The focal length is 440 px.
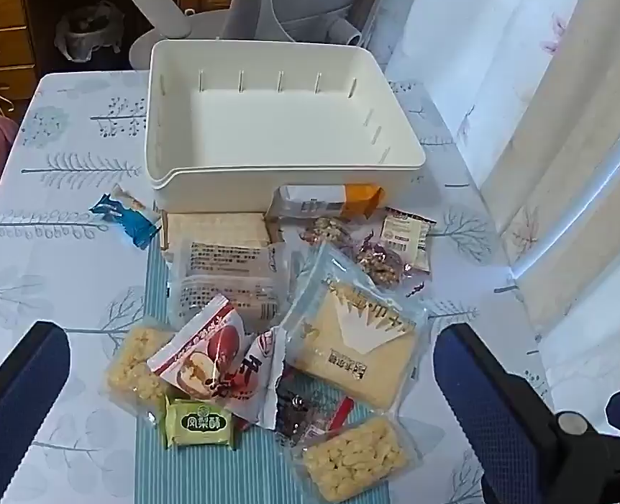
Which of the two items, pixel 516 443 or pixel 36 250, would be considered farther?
pixel 36 250

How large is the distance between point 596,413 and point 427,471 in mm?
206

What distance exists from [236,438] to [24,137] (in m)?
0.489

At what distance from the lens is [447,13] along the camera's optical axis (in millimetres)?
620

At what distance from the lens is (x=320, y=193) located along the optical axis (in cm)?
49.0

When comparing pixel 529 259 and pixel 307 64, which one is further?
pixel 307 64

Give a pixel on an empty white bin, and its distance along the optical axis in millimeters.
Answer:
[278, 114], 630 millimeters

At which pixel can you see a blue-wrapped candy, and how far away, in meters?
(126,214), 0.462 meters

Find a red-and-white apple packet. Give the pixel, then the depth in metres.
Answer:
(203, 351), 0.350 metres

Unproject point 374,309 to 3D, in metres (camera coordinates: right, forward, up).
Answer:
(0.064, 0.437, -0.057)

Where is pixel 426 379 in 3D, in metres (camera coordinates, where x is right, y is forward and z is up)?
(0.130, 0.461, -0.140)

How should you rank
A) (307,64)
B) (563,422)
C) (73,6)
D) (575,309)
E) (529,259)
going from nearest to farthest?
(563,422) < (575,309) < (529,259) < (307,64) < (73,6)

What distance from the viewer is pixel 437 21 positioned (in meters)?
0.644

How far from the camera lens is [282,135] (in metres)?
0.609

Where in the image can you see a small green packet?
(198, 425)

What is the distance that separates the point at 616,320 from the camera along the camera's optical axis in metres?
0.406

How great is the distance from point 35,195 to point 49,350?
0.474 m

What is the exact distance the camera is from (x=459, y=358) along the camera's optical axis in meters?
0.107

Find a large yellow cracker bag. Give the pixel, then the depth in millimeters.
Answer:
[354, 348], 430 millimeters

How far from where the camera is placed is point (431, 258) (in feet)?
1.805

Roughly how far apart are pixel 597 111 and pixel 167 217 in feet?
1.618

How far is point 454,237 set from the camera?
576 millimetres
